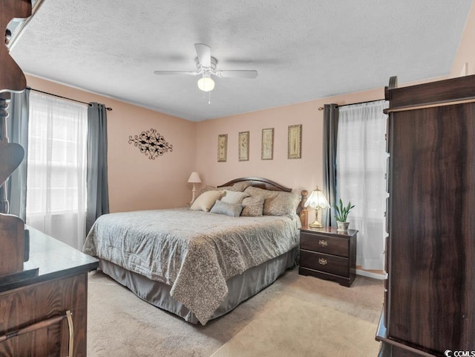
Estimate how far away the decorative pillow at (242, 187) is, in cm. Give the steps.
Endpoints: (231, 186), (251, 184)
Real size ≈ 34.7 cm
Size in the image = √((251 - 231)² + (186 - 184)²) = 20 px
Focal length ≈ 250 px
Depth = focal length · real size / size in the image = 250 · 34.7 / 20 = 433.8 cm
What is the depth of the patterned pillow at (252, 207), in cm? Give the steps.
Endpoints: (241, 204), (263, 204)
Real size ≈ 32.2 cm
Size in the image = 263 - 241 = 22 px
Depth = focal length · real size / size in the image = 250 · 32.2 / 22 = 365.9 cm
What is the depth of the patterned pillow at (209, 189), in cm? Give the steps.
Endpoints: (199, 191), (216, 187)
Real size ≈ 32.9 cm
Size in the image = √((216 - 199)² + (191 - 187)²) = 17 px
Depth = focal length · real size / size in the image = 250 · 32.9 / 17 = 483.8 cm
